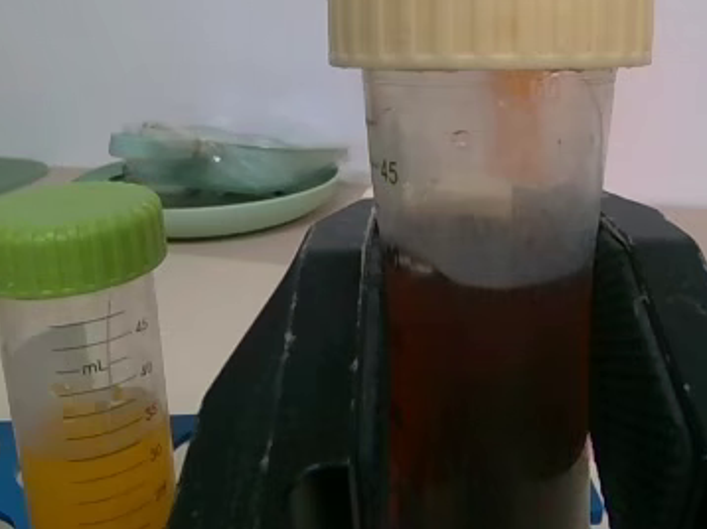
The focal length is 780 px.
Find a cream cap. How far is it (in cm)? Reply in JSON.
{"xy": [490, 0], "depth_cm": 6.9}
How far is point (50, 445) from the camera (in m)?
0.133
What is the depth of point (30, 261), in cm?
12.2
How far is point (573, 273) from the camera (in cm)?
7.9
